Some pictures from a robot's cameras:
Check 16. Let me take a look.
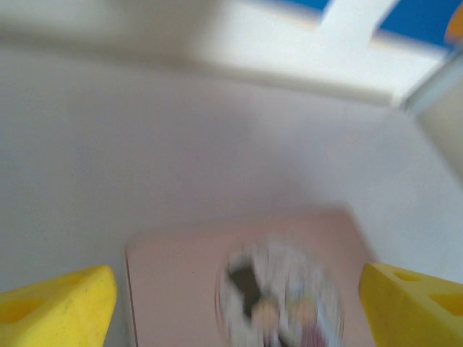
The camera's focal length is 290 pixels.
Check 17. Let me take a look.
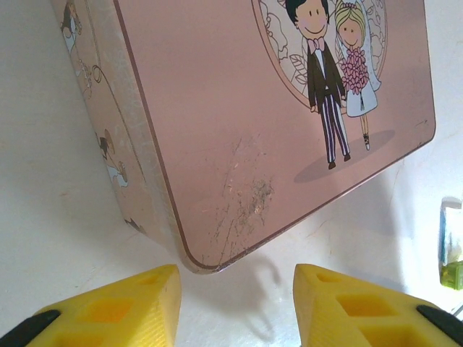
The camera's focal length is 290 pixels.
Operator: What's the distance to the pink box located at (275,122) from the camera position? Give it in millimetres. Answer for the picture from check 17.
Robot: 128 mm
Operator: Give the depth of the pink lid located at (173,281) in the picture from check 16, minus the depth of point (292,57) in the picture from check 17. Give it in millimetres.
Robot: 81 mm
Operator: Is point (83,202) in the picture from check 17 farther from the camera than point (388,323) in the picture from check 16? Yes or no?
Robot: yes
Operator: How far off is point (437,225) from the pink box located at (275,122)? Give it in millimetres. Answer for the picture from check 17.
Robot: 483 mm
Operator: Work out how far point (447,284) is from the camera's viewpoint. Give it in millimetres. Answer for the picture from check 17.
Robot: 482 mm
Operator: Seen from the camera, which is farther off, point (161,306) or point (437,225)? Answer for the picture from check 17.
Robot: point (437,225)
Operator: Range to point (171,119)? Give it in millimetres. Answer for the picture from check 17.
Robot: 99 mm
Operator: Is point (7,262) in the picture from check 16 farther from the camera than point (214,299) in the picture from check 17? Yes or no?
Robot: yes
